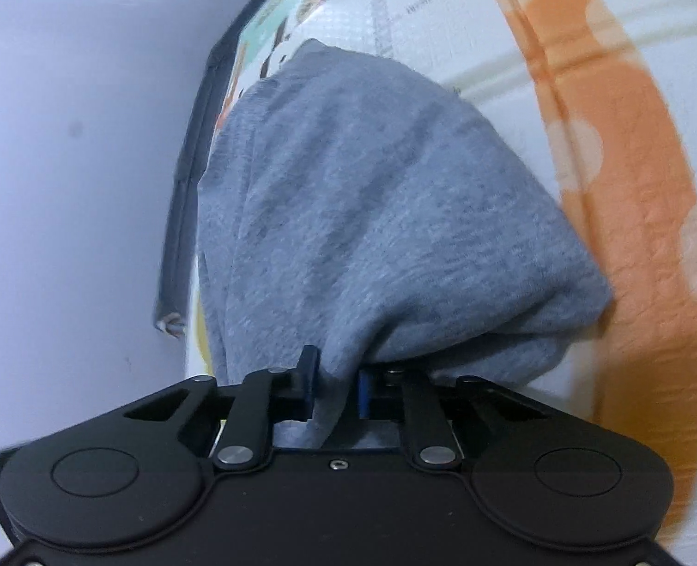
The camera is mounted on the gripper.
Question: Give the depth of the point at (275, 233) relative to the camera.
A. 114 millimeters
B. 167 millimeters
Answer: B.

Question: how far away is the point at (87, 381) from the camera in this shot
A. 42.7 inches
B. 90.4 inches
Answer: A.

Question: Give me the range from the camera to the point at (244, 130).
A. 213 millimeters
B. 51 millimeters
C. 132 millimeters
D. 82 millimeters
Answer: A.

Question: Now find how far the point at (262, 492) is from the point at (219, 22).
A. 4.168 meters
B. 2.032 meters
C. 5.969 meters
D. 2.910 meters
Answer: B.

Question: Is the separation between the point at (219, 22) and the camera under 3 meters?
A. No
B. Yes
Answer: B.

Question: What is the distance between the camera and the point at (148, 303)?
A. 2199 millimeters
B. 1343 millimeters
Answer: B.

